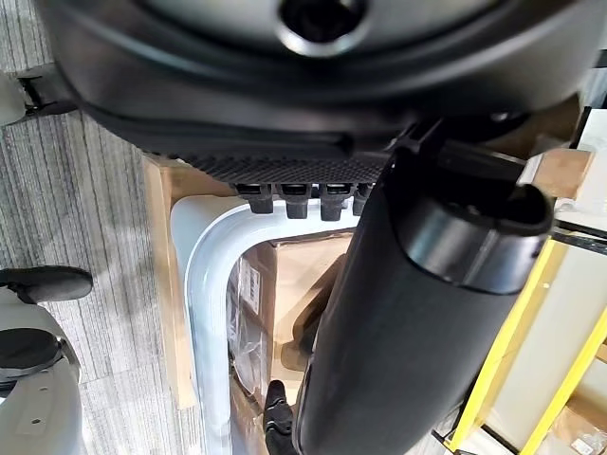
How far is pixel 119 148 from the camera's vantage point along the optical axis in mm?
532

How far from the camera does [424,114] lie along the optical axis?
0.154 ft

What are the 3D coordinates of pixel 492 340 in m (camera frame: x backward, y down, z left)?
(-0.061, 0.022, -0.037)

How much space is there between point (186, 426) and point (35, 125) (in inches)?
31.80

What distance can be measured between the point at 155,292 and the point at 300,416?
67.1cm

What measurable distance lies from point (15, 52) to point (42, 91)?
0.195ft

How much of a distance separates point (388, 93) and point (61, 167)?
64.9 cm

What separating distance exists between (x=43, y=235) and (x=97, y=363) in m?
0.30

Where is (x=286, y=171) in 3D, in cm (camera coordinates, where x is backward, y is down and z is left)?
(-9.0, -2.1, 1.0)

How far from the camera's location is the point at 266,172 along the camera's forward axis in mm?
92

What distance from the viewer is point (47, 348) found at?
1.140ft

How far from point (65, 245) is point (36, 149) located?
17.2 centimetres

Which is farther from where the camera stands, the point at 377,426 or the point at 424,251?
the point at 377,426

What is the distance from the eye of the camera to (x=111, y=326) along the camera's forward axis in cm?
61.9

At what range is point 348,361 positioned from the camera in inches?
2.58

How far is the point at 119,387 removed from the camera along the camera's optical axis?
26.39 inches

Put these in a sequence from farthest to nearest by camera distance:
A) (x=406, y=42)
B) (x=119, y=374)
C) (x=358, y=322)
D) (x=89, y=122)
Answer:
(x=119, y=374) > (x=89, y=122) > (x=358, y=322) > (x=406, y=42)

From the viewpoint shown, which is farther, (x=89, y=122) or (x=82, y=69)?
(x=89, y=122)

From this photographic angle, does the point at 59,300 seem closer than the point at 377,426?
No

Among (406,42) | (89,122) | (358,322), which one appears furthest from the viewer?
(89,122)

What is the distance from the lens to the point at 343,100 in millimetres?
45

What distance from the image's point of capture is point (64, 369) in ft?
1.09

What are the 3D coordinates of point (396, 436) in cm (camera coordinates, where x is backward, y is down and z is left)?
(-7.3, 5.0, -2.0)
